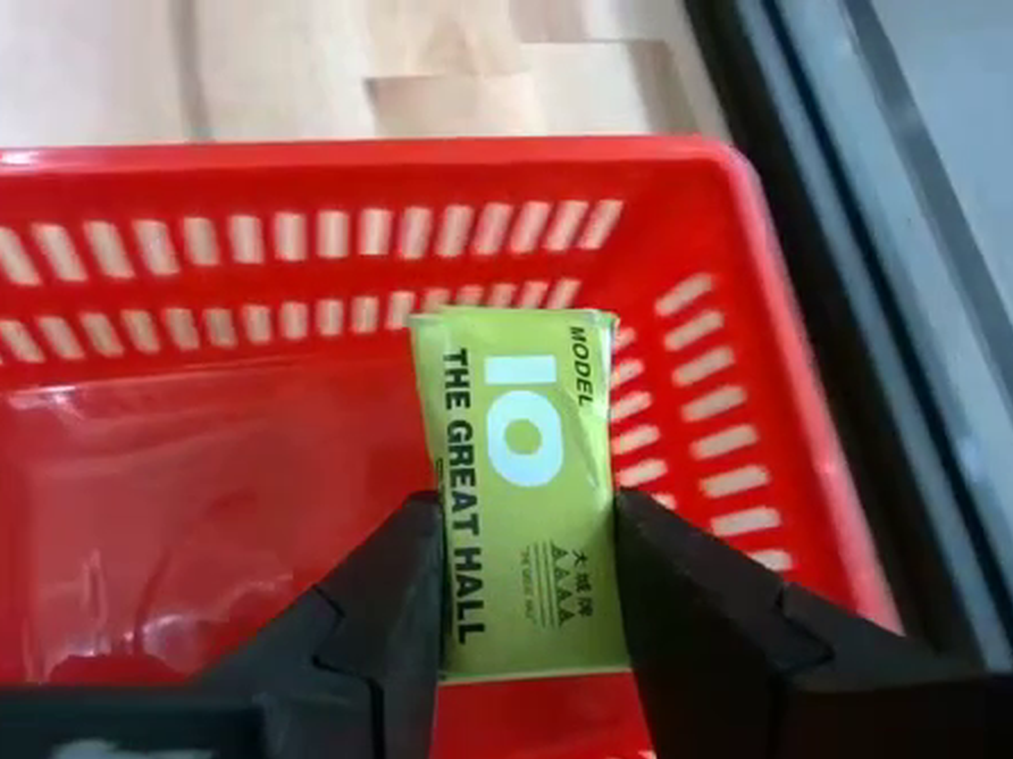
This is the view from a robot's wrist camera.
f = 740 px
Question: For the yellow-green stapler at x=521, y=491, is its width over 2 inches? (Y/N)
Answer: N

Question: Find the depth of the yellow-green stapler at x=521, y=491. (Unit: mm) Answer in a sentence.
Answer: The distance from the camera to the yellow-green stapler at x=521, y=491 is 104 millimeters.

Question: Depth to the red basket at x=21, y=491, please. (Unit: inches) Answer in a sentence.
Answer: The camera is separated from the red basket at x=21, y=491 by 5.5 inches.

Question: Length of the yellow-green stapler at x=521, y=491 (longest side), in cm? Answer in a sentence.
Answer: Along its longest axis, the yellow-green stapler at x=521, y=491 measures 5.3 centimeters.

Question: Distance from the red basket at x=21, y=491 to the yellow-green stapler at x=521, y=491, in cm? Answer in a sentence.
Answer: The real-world distance between the yellow-green stapler at x=521, y=491 and the red basket at x=21, y=491 is approximately 9.8 centimeters.

